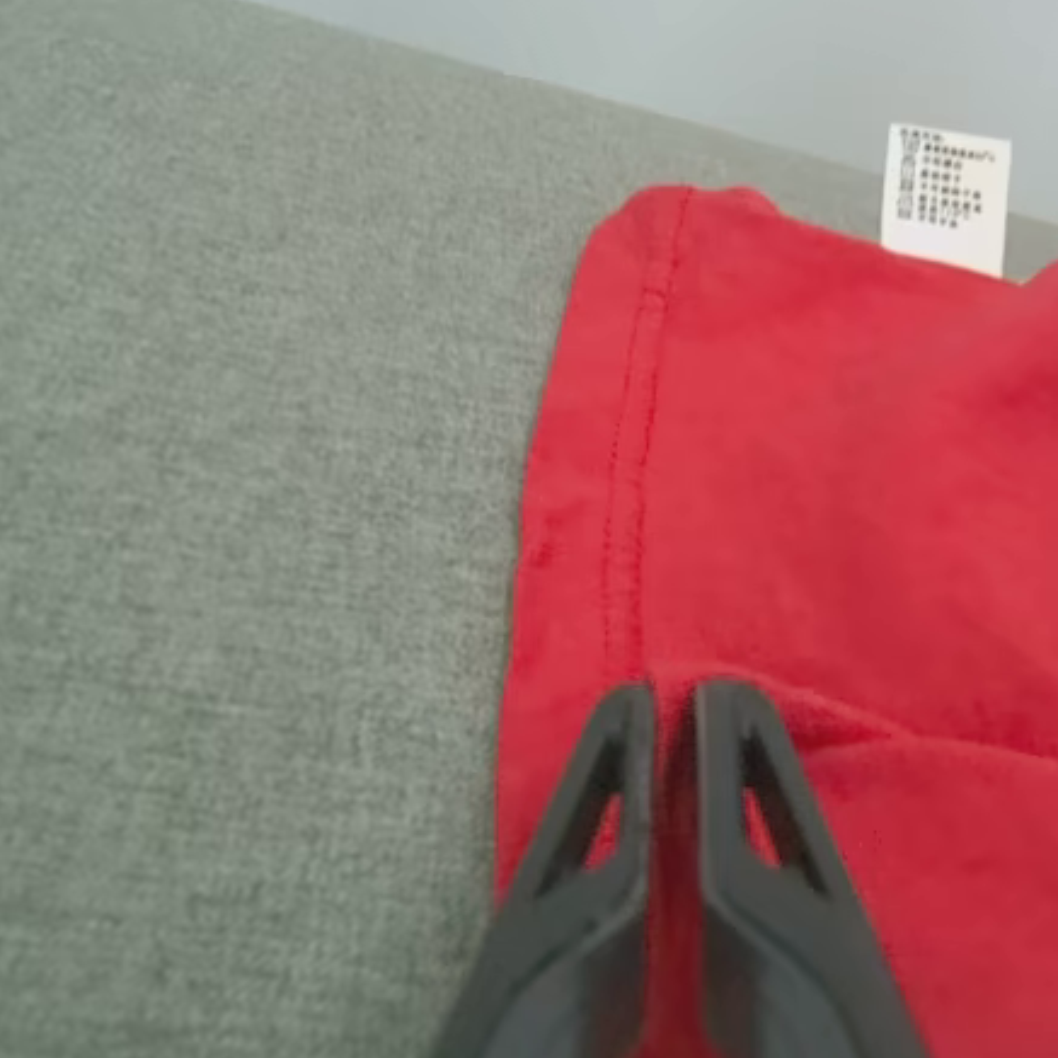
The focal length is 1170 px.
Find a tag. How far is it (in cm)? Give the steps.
Location: (943, 168)
Endpoints: (884, 190), (1007, 207)
Size in the image = √((1007 - 884)² + (207 - 190)²) = 124 px
True size ≈ 2.4 cm
Depth = focal length · true size / size in the image = 1170 · 2.4 / 124 = 22.6 cm
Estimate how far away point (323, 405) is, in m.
0.165
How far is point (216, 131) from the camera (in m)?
0.214
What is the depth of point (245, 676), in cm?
13.0
